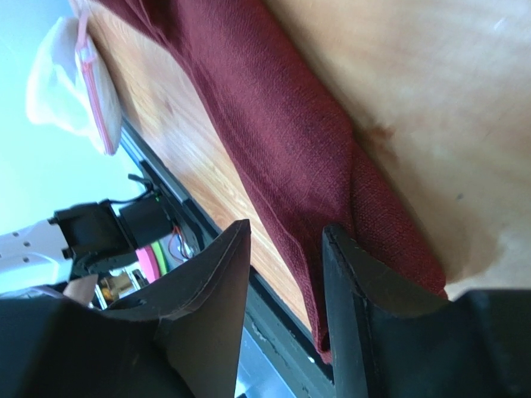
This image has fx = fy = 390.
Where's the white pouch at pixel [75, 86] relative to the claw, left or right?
left
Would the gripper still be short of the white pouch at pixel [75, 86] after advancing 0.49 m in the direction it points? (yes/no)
no
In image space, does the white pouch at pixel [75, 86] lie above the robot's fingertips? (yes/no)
yes
